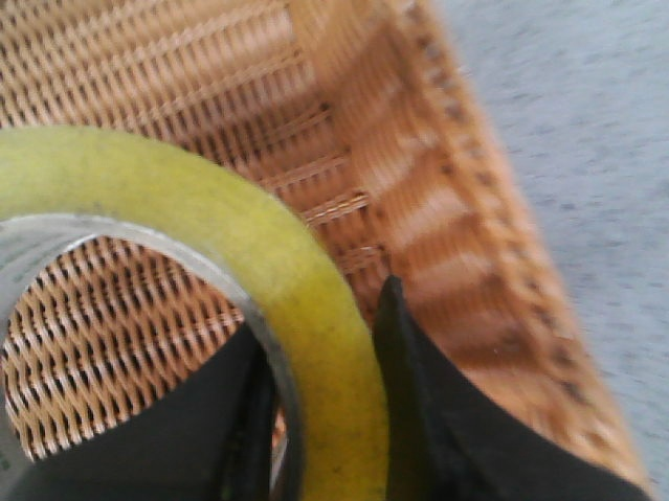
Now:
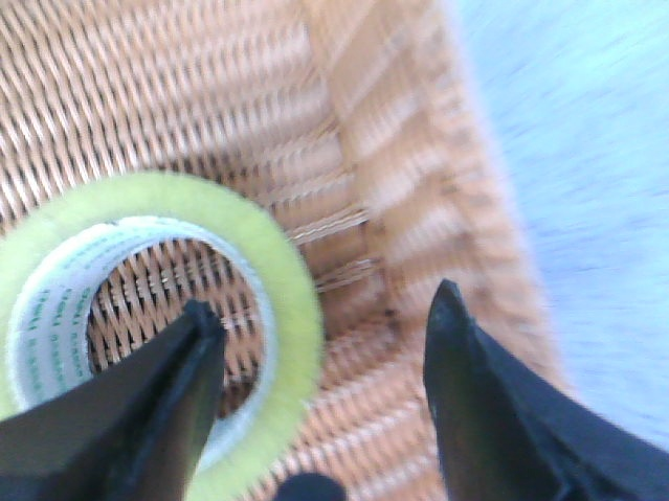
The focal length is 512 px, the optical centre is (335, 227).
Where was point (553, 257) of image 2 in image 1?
[575, 233]
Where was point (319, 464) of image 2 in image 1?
hidden
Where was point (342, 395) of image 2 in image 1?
hidden
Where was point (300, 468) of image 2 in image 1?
hidden
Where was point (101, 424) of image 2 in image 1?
on the gripper
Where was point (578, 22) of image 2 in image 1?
out of view
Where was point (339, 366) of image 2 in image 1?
hidden
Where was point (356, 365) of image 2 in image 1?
hidden
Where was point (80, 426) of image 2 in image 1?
on the gripper
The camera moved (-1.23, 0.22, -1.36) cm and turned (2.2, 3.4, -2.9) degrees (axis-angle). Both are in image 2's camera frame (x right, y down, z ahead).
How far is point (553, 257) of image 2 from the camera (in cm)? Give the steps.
In image 1: (575, 233)
Lens distortion: small
Corrected for the turn = (575, 233) rotated by (-2.2, -3.4, 2.9) degrees = (538, 263)
Disparity in x = 538 − 553 = -15 px
Pixels from centre = 538 − 335 = 203 px
Depth = (focal length × move right − pixels from centre × move ahead) / disparity = (512 × (-1.23) − 203 × (-1.36)) / (-15) = (-629.76 − (-276.08)) / (-15) = -353.68 / (-15) = 23.6 cm
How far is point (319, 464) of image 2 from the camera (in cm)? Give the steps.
In image 1: hidden, so can't triangulate
Estimated depth ≈ 21.4 cm
